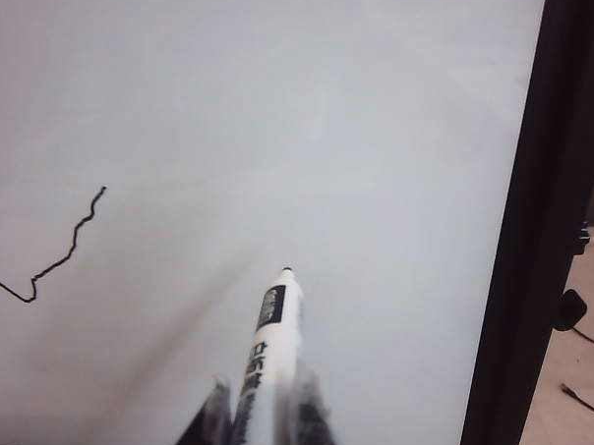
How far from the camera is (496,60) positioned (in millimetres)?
210

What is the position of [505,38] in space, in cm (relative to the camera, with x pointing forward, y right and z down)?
(20.5, 9.6, -8.5)

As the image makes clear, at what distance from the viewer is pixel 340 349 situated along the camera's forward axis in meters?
0.308

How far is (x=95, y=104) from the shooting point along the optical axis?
24.4 cm

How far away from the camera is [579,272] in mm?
1683

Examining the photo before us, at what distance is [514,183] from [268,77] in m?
0.140

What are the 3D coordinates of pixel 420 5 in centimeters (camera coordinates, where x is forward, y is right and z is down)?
(20.3, 5.6, -9.9)

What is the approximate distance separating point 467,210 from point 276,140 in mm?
113

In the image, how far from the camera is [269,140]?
9.49 inches

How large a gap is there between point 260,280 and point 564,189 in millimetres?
179

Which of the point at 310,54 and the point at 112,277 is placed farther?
the point at 112,277

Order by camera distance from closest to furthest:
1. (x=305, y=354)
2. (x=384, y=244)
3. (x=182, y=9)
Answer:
(x=182, y=9) → (x=384, y=244) → (x=305, y=354)

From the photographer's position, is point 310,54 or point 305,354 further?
point 305,354

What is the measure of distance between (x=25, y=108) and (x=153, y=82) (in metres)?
0.078

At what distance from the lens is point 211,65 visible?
0.741ft

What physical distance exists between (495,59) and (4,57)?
24.9cm

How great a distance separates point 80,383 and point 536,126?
364mm

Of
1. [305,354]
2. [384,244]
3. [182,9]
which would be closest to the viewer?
[182,9]

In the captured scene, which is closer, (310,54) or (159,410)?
(310,54)

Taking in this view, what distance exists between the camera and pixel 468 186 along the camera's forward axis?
0.242 metres

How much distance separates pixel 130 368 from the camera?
1.117 ft

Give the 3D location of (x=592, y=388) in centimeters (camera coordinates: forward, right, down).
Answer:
(120.8, 80.4, 45.2)

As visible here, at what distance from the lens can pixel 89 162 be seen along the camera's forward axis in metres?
0.261
